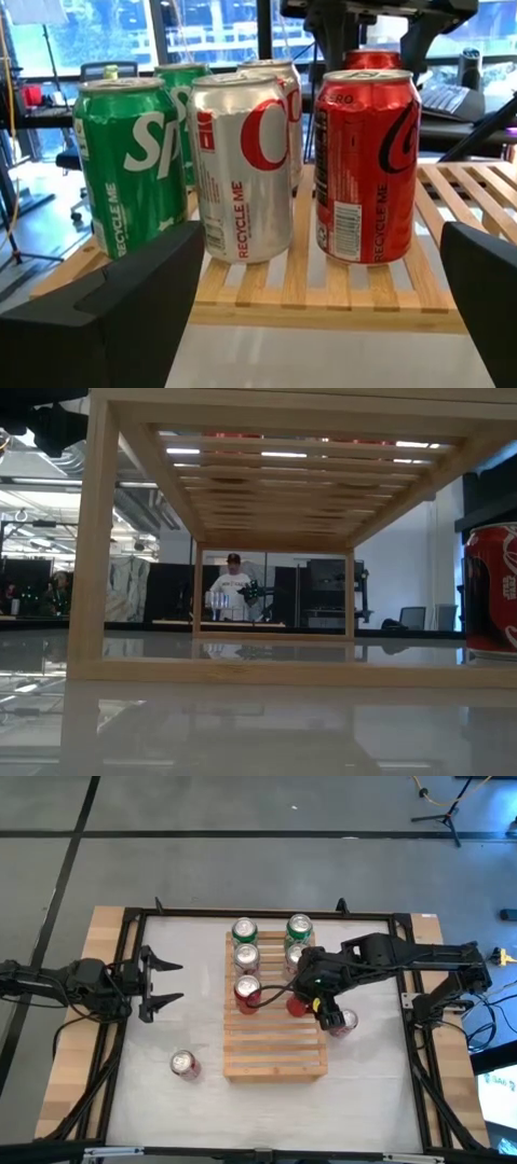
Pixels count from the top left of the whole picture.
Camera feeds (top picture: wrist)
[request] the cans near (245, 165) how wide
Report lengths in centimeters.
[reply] 5.8 cm
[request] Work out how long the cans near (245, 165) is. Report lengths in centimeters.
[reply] 12.2 cm
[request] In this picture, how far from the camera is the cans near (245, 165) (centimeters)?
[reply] 23.7 cm
